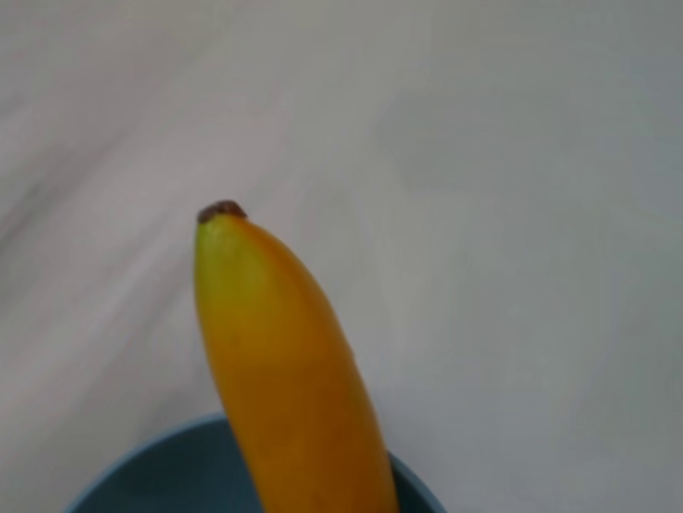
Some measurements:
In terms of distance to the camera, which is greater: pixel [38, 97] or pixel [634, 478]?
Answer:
pixel [38, 97]
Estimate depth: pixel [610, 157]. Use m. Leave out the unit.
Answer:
0.315
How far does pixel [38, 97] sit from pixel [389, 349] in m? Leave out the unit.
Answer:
0.286
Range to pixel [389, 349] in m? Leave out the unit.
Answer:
0.288
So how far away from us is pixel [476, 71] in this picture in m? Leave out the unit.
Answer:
0.362
